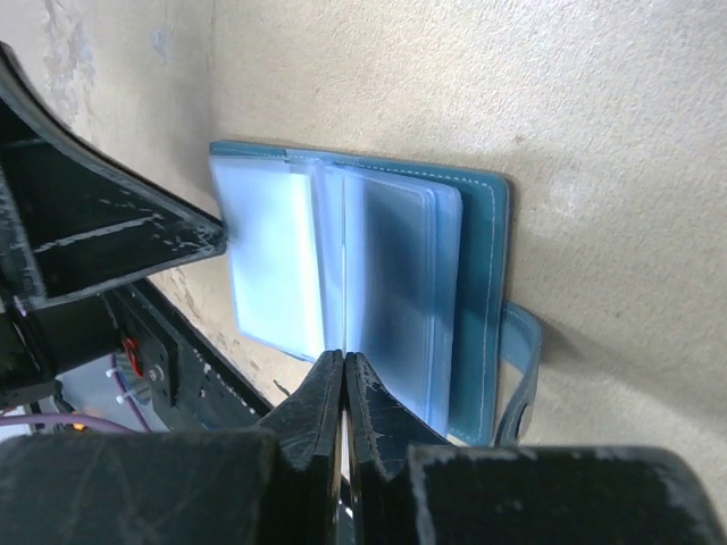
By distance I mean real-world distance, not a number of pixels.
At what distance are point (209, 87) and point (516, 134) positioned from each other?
0.531 feet

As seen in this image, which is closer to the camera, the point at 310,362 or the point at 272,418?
the point at 272,418

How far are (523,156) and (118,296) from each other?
1.190 feet

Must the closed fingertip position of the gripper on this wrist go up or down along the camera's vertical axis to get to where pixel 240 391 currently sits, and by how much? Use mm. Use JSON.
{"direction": "down", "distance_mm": 51}

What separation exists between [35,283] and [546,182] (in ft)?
0.624

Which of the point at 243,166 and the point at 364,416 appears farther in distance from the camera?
the point at 243,166

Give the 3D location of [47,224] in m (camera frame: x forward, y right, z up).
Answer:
(0.195, -0.128, 0.020)

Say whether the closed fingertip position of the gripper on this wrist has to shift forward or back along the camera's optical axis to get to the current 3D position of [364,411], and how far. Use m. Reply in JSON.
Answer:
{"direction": "back", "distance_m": 0.055}

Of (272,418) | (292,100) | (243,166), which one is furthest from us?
(243,166)

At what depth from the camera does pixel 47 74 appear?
0.389 meters

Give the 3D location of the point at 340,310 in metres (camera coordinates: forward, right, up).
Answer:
(0.211, -0.010, -0.016)

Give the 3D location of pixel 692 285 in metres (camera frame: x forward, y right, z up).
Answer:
(0.123, 0.081, -0.003)

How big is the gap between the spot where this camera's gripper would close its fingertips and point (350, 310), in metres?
0.059

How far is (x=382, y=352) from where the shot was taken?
196mm

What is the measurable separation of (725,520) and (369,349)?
0.404 ft

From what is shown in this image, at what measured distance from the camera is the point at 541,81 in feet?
0.433

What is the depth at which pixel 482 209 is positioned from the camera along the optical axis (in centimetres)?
14.9

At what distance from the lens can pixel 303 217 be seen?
0.207m

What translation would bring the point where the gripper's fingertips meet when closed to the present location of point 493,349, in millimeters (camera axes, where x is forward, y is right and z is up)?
(16, 48, 3)

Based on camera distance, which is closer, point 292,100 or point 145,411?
point 292,100

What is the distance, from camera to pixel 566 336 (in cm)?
15.1

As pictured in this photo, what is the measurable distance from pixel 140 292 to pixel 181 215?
0.201m

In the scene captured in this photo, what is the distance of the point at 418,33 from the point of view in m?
0.152

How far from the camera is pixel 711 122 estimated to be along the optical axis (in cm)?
11.0

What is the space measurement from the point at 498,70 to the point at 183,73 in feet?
0.578

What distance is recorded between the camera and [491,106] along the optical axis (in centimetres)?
14.4

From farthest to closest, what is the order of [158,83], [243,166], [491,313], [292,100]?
[158,83], [243,166], [292,100], [491,313]
